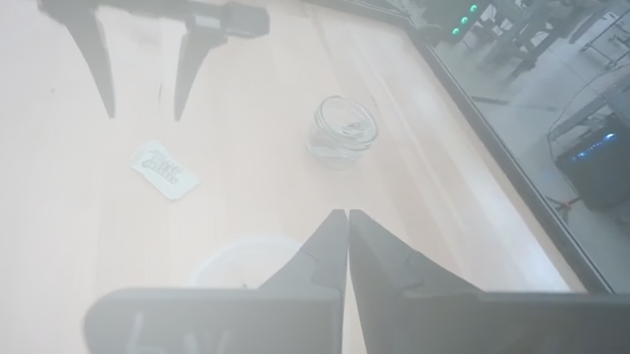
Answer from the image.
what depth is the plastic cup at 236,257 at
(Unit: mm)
207
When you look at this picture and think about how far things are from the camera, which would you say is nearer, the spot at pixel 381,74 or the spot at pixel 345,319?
spot at pixel 345,319
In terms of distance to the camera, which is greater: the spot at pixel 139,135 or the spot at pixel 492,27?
spot at pixel 492,27
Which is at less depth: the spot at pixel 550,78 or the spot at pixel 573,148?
spot at pixel 573,148
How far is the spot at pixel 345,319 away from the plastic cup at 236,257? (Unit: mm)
114
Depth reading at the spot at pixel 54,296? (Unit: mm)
198
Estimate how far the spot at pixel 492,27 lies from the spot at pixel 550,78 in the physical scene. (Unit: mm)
790
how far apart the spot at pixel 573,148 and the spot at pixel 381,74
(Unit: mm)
3033
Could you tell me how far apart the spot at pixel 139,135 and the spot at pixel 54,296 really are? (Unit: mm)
148
